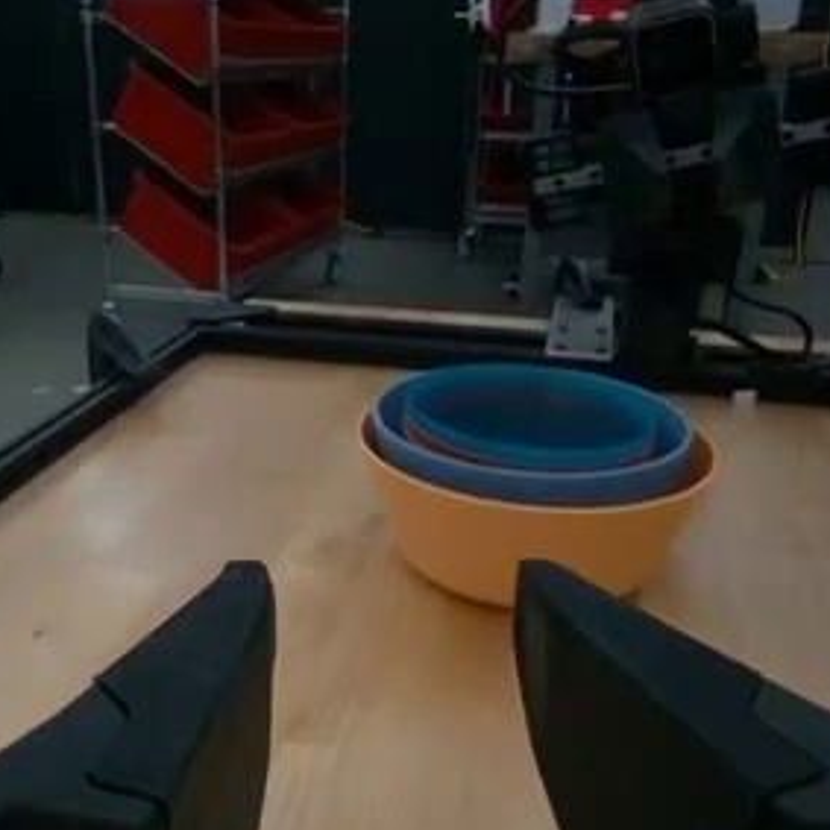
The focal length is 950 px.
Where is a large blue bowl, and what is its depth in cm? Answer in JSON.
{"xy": [538, 417], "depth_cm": 50.2}
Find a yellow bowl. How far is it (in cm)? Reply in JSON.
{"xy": [467, 535], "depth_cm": 40.9}
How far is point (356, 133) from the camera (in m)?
4.193
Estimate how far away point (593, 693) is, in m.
0.084
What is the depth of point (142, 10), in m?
3.114
